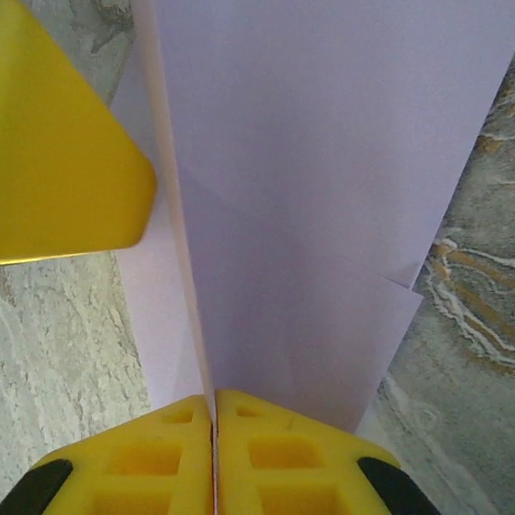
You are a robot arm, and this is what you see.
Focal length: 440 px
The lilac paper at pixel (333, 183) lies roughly 2.2 inches from the fingertips.
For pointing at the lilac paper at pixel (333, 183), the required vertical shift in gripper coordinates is up.
